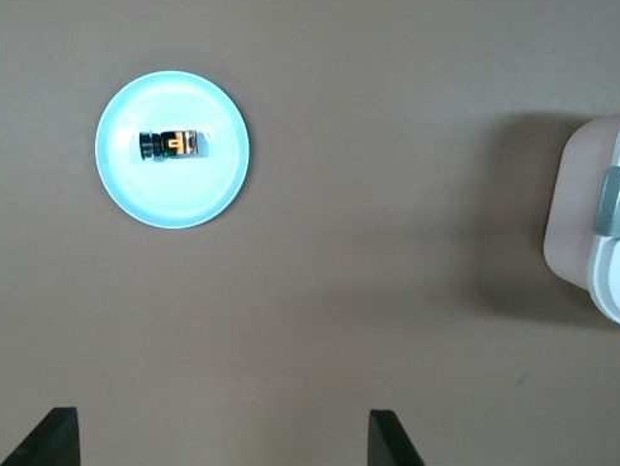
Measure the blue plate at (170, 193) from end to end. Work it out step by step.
Physical size: about 18.4 cm
Opposite edges: (172, 71), (172, 227)
Apparent size = 227 - 71 = 156 px
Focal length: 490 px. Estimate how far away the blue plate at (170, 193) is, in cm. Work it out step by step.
Depth = focal length * physical size / apparent size = 490 * 18.4 / 156 = 57.8 cm
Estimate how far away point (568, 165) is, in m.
0.56
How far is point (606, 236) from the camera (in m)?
0.46
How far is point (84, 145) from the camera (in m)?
0.60
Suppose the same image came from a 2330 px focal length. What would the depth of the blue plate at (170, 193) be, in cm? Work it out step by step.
Depth = focal length * physical size / apparent size = 2330 * 18.4 / 156 = 274.8 cm
